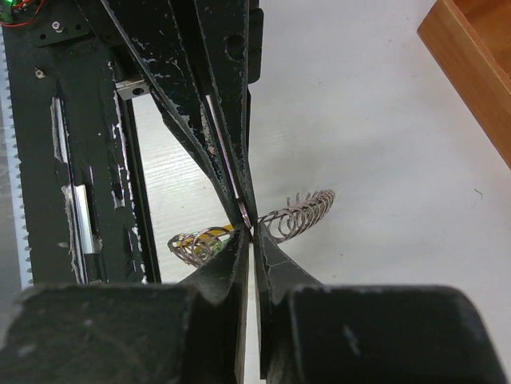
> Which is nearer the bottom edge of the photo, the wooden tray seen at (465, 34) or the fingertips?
the fingertips
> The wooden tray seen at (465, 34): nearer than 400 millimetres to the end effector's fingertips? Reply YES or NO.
YES
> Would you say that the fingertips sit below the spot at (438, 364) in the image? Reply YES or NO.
NO
